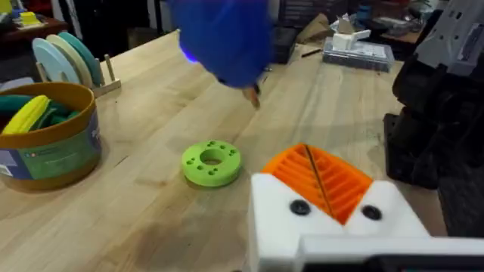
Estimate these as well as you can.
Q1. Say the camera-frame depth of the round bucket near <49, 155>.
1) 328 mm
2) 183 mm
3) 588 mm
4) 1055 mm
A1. 1

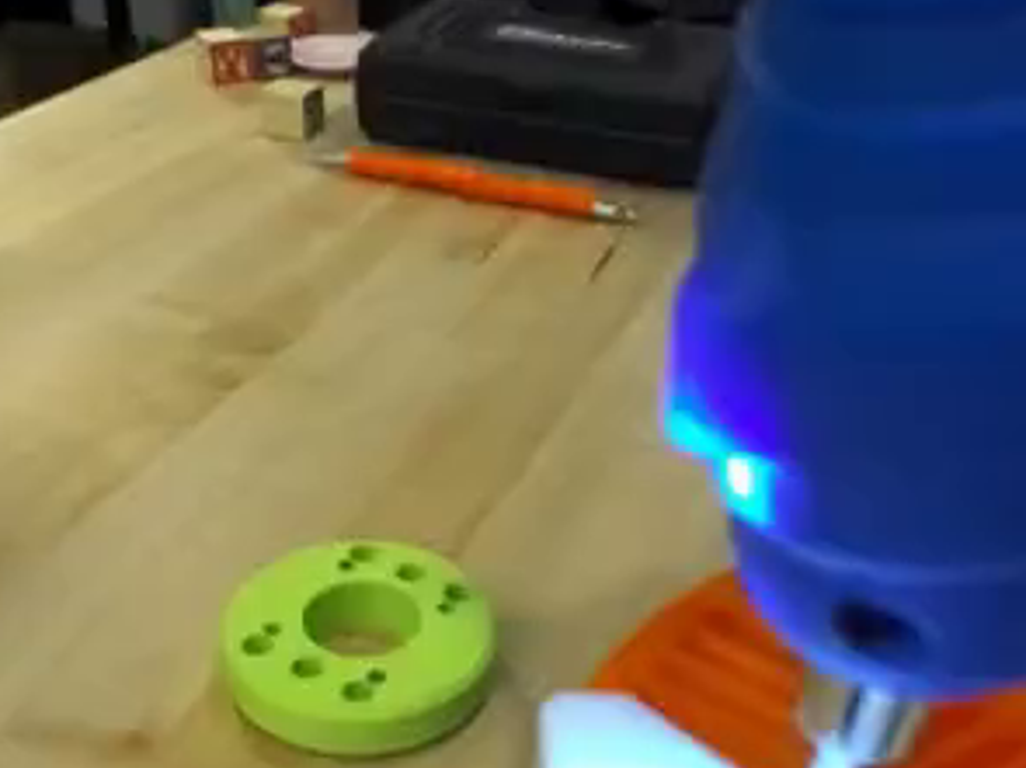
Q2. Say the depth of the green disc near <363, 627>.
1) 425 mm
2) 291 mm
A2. 1

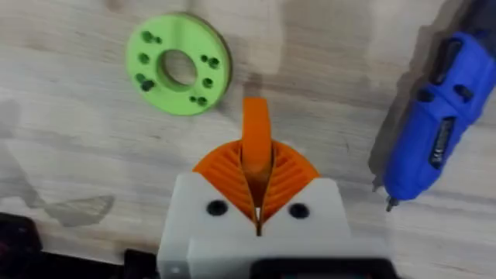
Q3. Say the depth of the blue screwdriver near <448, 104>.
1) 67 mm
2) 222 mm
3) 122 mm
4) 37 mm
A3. 2

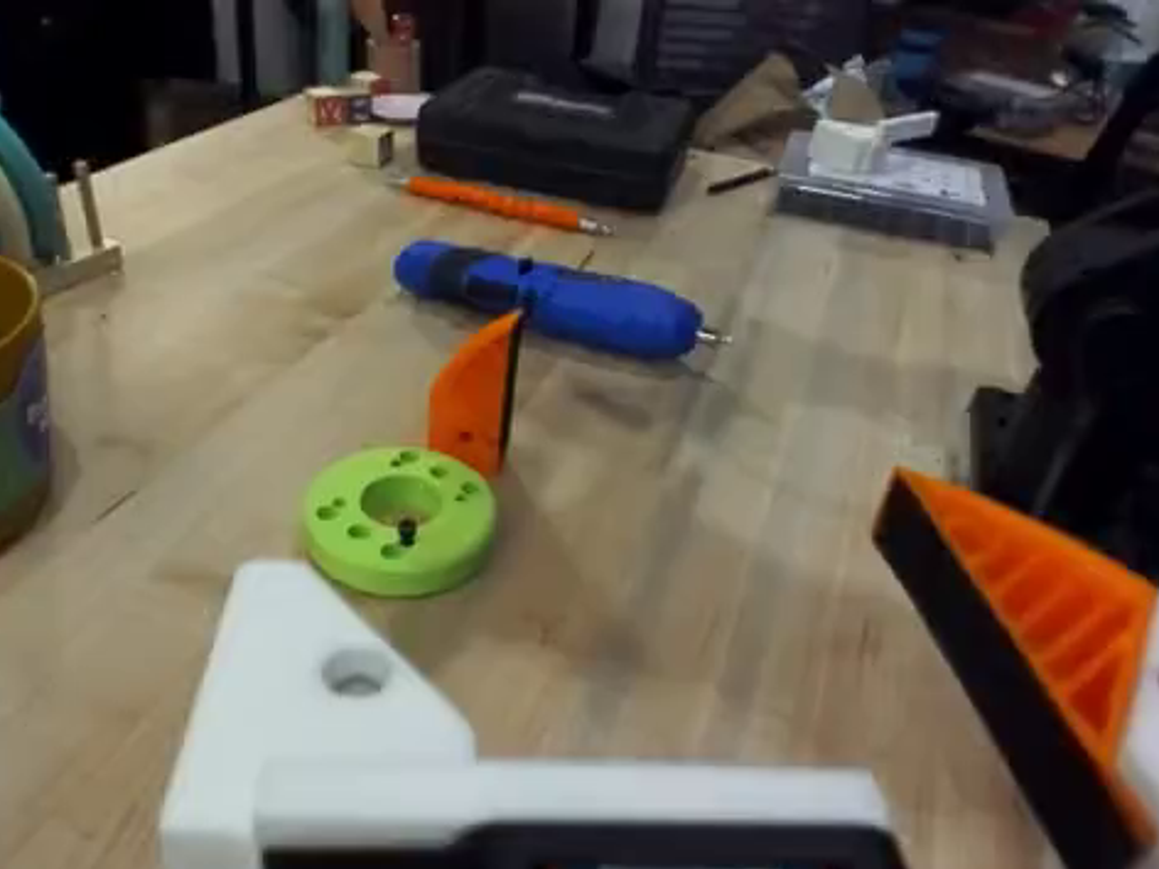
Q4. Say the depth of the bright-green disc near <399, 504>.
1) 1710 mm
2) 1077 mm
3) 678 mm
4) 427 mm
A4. 4

